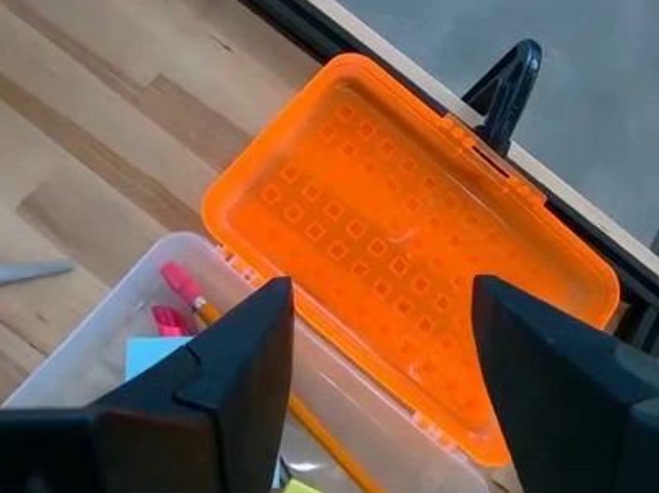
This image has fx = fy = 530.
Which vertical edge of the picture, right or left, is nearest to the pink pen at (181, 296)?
left
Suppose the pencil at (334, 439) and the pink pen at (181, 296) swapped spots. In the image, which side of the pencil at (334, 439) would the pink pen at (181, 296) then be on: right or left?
right
